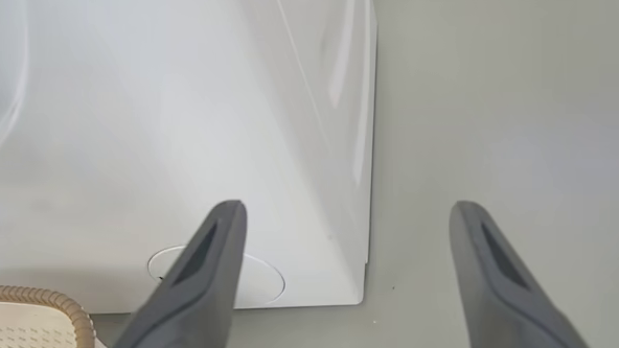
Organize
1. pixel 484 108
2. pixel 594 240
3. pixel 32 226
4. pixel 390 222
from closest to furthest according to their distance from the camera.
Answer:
1. pixel 32 226
2. pixel 594 240
3. pixel 390 222
4. pixel 484 108

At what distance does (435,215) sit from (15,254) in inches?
13.46

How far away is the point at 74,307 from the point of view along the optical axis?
346 mm

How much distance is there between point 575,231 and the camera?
418 millimetres

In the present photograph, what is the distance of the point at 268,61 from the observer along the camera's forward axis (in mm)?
236

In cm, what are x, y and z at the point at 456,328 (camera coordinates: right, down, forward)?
(11.4, 11.9, 40.0)

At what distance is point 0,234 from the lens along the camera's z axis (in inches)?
14.79

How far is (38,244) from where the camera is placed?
0.381 meters

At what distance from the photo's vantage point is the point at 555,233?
42.2cm

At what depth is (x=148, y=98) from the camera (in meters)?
0.250

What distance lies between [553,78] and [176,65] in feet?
1.421

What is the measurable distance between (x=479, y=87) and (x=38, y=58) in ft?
1.440

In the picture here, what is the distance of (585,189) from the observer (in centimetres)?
43.8

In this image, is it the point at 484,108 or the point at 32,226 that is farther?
the point at 484,108

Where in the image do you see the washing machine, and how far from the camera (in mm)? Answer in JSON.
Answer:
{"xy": [134, 20], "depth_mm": 214}

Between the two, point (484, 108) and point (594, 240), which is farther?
point (484, 108)

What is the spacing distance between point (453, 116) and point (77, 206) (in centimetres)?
36.6

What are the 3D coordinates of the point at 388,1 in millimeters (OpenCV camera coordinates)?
(110, -237, 688)
